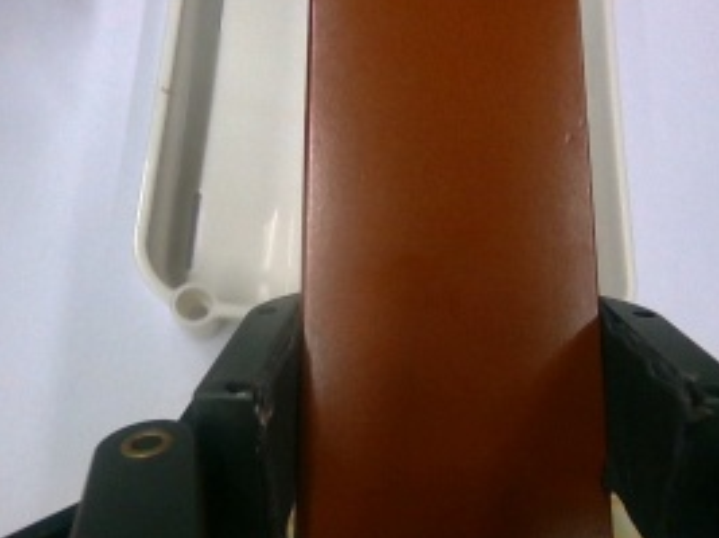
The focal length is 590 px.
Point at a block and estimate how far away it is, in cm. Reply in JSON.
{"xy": [448, 262], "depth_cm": 9.1}
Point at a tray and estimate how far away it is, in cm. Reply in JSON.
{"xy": [162, 192], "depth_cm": 22.7}
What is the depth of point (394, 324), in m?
0.090
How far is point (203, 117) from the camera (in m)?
0.260
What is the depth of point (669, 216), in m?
0.317
